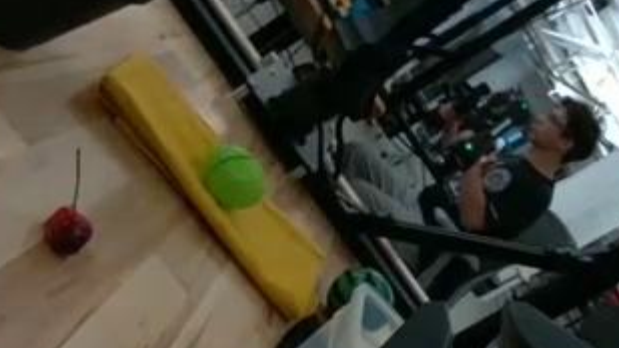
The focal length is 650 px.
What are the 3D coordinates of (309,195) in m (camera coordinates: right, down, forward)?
(0.003, 0.026, 0.781)

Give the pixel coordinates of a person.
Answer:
(533,181)

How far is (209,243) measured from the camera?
496 millimetres

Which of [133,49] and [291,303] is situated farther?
[133,49]

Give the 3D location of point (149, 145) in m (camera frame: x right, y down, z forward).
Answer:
(-0.110, -0.019, 0.489)

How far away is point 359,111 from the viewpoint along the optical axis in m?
0.78

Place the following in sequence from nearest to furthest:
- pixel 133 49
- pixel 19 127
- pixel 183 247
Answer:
pixel 19 127 → pixel 183 247 → pixel 133 49

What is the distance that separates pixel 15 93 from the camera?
0.41 m

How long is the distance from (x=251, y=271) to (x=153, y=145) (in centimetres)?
11.8

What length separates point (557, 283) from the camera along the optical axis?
2.607ft

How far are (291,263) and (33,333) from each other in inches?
11.12

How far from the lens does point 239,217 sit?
0.54 metres

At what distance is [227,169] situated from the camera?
1.719 feet

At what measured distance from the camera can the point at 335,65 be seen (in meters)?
0.76

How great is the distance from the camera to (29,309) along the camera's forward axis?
1.039 ft

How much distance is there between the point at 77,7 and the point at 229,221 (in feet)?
0.62

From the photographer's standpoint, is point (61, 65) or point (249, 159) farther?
point (249, 159)

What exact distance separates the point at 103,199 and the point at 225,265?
114 millimetres
